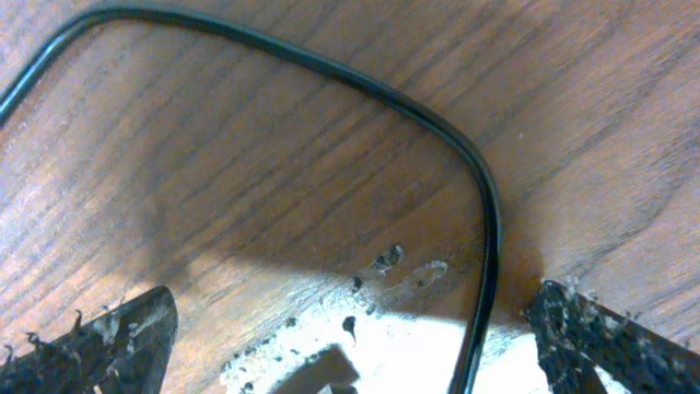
Point (671, 20) appears at a camera distance of 81 mm.
The distance from the camera to point (208, 263) is 107 mm.
As the crow flies, point (139, 209) to point (208, 263) is 27 mm.
